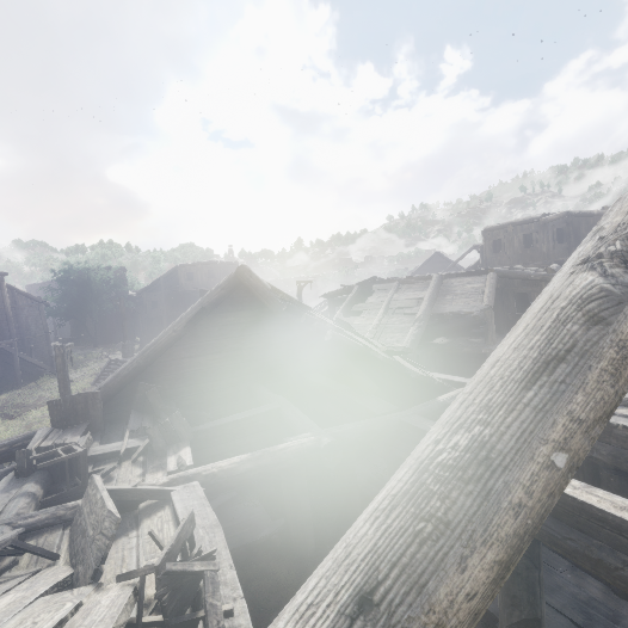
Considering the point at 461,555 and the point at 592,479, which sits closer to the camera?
the point at 461,555

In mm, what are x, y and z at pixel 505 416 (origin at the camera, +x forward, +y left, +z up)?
(1386, -671, -358)

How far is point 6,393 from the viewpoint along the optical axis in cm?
2761

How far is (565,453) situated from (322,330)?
650 cm

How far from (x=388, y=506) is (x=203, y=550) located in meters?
3.42

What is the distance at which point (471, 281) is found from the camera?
18.0 meters

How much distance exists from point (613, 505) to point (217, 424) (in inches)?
241

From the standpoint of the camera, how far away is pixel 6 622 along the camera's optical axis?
2495mm

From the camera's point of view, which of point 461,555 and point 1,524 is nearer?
point 461,555

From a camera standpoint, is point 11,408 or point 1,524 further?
point 11,408

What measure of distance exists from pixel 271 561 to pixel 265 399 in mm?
3340

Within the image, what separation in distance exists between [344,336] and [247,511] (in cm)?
569

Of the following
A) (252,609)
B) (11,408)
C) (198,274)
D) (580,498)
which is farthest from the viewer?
(198,274)

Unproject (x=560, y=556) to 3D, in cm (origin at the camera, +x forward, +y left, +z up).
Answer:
(763, -466, -460)

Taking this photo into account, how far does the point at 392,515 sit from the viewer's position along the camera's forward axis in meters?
1.32

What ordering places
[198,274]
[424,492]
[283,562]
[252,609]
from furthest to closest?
[198,274] > [283,562] > [252,609] > [424,492]

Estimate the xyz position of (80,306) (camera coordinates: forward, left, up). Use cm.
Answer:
(4663, 2912, 96)

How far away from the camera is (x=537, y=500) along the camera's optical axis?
1.29 m

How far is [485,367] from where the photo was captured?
166 cm

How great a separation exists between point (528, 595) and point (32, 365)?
133 feet

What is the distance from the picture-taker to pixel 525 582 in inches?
209

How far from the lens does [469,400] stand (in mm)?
1512

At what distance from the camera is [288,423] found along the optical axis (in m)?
7.67
